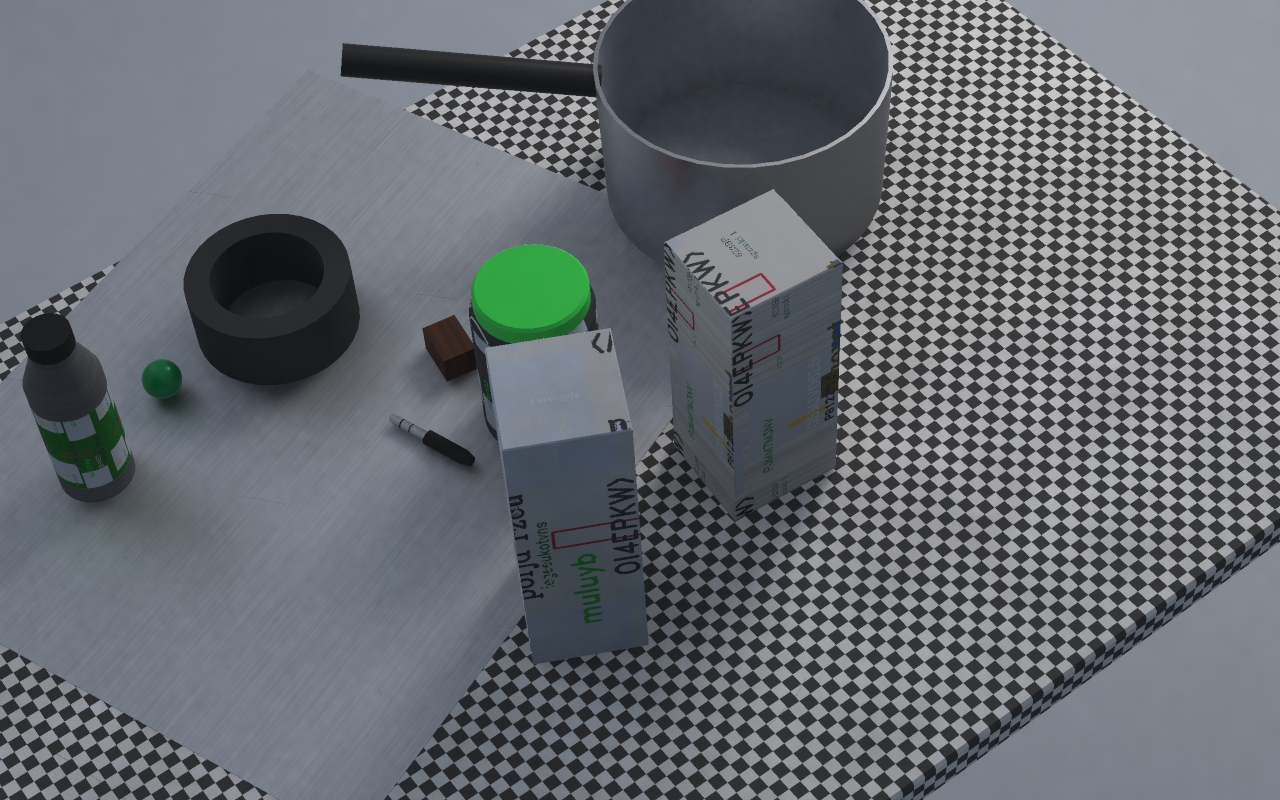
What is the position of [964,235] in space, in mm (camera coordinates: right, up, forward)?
(223, 113, 1617)

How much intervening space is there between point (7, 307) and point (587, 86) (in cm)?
113.6

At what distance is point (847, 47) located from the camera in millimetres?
1641

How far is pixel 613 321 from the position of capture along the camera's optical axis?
5.190ft

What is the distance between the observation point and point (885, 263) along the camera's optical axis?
5.264 feet

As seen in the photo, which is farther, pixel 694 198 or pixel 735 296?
pixel 694 198

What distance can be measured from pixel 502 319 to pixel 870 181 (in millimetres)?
307

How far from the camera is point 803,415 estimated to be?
56.43 inches

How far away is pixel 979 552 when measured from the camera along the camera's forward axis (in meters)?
1.45

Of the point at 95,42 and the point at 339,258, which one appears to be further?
the point at 95,42

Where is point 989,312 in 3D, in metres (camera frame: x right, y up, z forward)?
(0.233, 0.058, 1.573)

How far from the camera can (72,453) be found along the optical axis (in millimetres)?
1465

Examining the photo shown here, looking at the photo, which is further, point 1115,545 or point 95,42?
point 95,42

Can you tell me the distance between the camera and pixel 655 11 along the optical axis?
163.6 centimetres

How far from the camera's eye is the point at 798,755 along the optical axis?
136.8cm

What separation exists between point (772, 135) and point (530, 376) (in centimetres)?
46.2

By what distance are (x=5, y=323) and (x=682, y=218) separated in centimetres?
46.8
